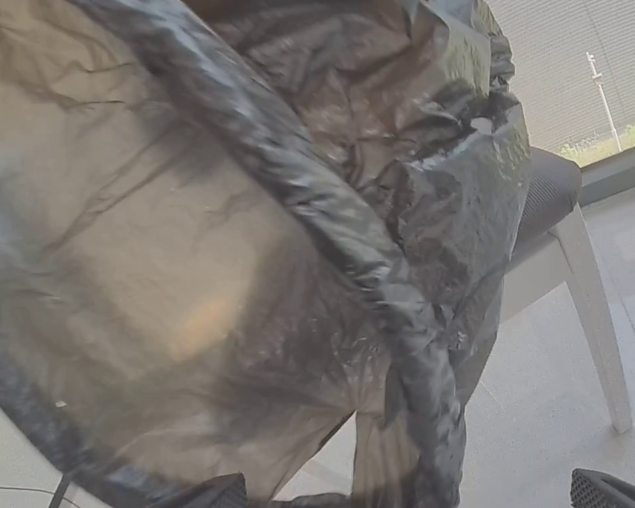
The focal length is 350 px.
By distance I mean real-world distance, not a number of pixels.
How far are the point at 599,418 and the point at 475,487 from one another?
23.7 cm

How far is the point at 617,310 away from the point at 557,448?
0.956 ft

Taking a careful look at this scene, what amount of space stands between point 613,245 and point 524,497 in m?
0.562

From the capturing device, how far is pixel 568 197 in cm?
18.9

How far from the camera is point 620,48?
55.0 centimetres

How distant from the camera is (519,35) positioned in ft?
2.108

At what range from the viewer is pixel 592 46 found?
1.901 feet

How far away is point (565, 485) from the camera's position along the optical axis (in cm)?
34.4

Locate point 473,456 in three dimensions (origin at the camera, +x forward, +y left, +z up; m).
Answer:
(0.493, -0.260, -0.351)

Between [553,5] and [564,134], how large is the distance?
31.9cm

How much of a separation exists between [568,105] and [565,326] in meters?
0.552

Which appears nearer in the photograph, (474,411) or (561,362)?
(561,362)

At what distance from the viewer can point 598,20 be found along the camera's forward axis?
0.542 m

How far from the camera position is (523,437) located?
17.69 inches

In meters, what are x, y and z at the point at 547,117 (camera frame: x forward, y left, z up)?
(0.719, -0.546, 0.362)

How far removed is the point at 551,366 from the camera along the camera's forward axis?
505mm

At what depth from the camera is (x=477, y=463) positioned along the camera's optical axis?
476 millimetres

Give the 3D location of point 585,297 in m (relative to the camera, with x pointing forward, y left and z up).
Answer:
(0.237, -0.227, -0.032)

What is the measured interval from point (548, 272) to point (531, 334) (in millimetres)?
453
